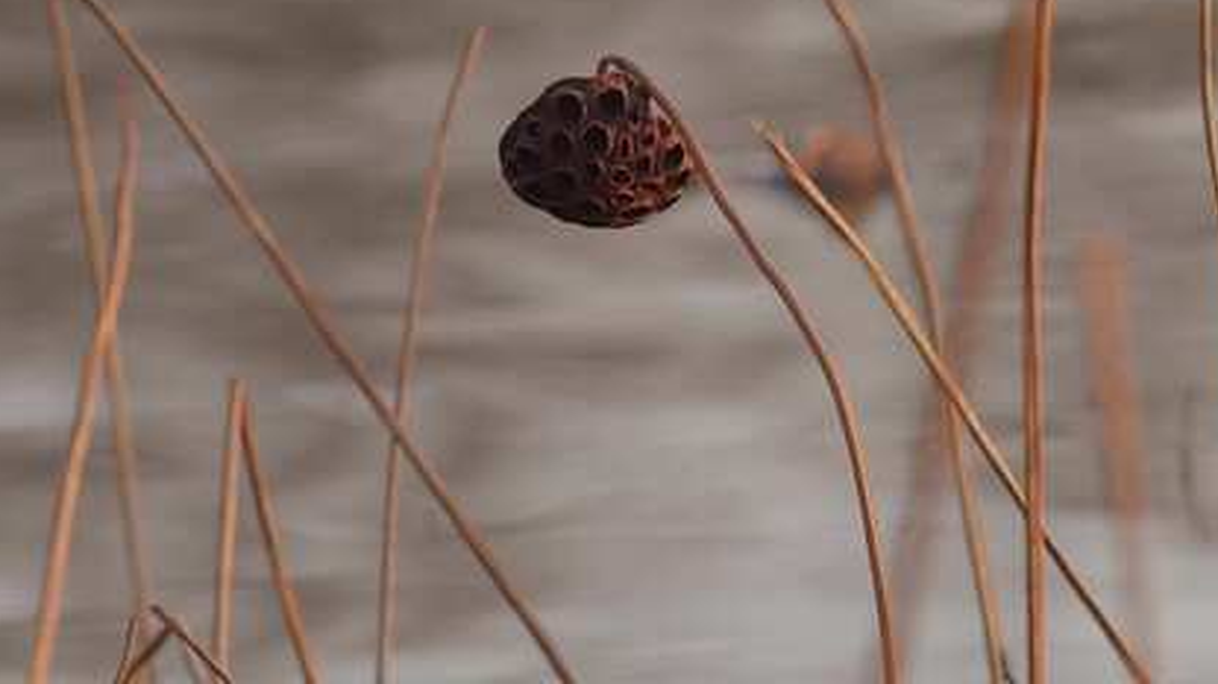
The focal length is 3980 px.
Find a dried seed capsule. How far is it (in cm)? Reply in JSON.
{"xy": [597, 151], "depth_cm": 166.5}
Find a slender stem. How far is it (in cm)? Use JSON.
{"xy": [92, 236], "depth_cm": 207.1}
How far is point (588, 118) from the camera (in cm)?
167.9
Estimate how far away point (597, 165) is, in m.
1.66
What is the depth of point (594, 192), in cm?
166.1
